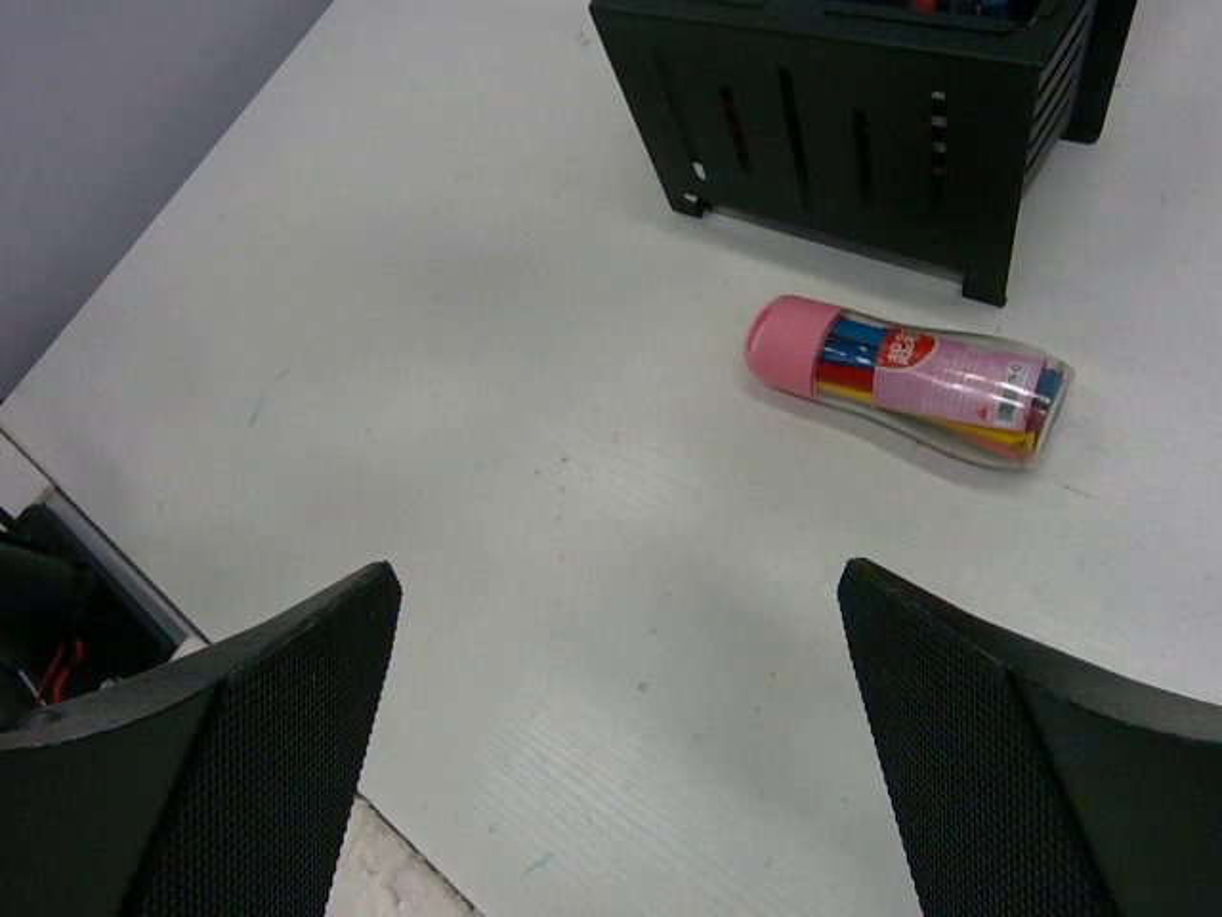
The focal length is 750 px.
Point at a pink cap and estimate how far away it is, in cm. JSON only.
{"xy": [787, 335], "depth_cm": 32.7}
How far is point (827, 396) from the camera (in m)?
0.328
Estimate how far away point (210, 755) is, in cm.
8.2
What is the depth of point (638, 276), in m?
0.419
